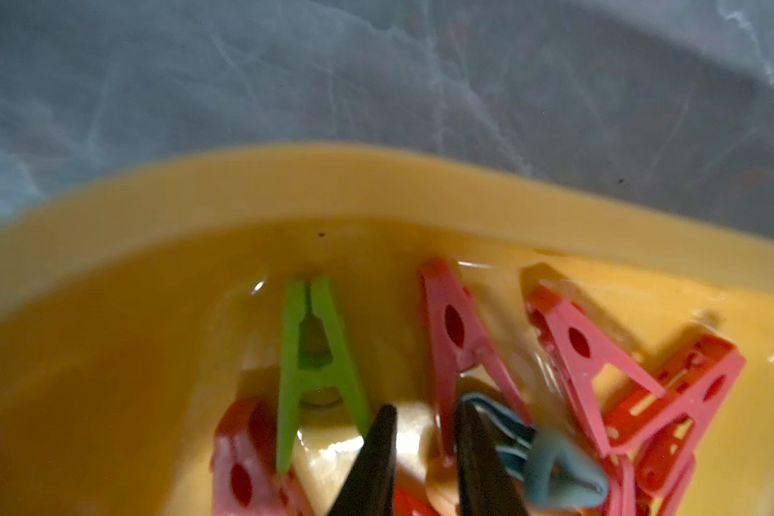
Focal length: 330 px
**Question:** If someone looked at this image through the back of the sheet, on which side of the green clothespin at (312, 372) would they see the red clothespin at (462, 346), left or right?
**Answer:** left

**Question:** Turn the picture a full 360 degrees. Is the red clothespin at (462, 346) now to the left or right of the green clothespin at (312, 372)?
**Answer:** right

